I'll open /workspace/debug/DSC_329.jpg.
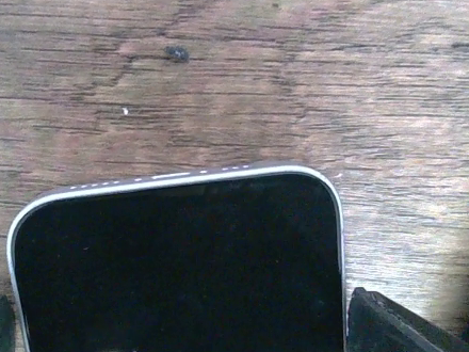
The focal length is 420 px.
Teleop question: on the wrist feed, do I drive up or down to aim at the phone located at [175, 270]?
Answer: Up.
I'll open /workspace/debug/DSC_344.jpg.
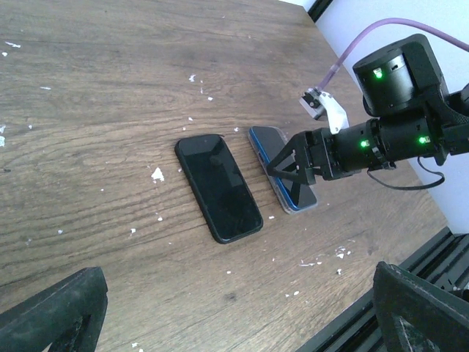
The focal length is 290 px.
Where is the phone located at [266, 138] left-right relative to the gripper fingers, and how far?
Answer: Right 45 millimetres.
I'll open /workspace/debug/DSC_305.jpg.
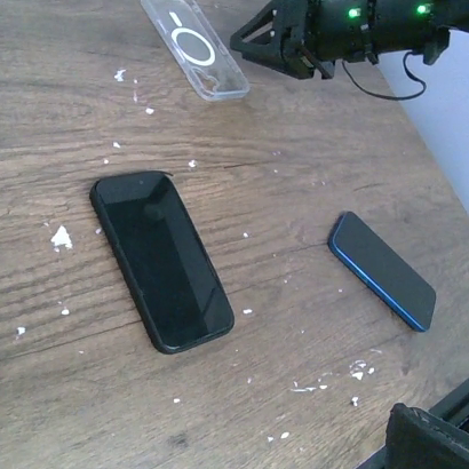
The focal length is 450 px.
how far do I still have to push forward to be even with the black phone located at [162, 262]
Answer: 257 millimetres.
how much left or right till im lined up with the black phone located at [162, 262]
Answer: Left 10 millimetres.
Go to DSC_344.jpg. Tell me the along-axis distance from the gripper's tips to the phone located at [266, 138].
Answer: 375 millimetres.
